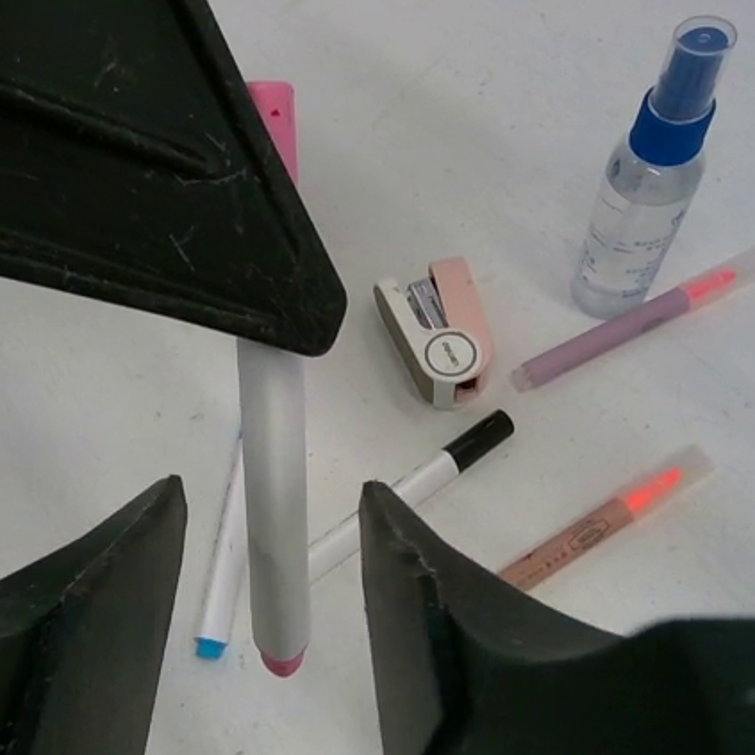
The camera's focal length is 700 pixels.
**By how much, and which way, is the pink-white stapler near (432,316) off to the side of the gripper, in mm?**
62 to the right

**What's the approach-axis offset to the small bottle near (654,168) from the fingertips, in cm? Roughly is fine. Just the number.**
13

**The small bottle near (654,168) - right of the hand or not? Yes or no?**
yes

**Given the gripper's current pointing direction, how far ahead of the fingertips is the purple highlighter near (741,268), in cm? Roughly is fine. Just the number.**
16

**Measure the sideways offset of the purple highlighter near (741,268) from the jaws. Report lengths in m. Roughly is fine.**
0.20 to the right

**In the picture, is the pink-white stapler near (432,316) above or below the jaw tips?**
above

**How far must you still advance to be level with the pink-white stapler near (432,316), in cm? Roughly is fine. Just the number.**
14

